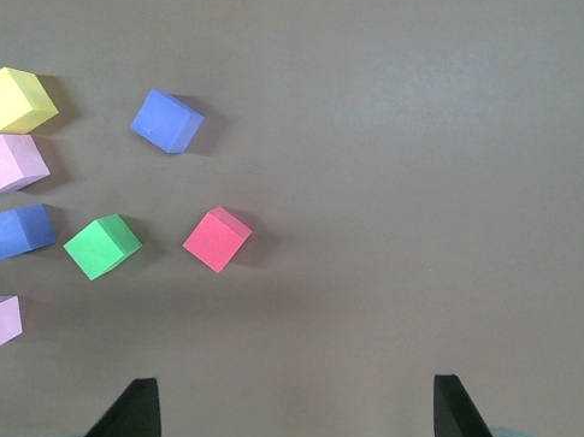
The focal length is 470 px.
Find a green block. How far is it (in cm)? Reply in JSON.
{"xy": [106, 242], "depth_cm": 61.9}
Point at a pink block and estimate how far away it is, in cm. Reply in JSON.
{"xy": [219, 234], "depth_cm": 61.4}
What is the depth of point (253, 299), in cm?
68.8
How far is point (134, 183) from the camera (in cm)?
67.0
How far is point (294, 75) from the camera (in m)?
0.641
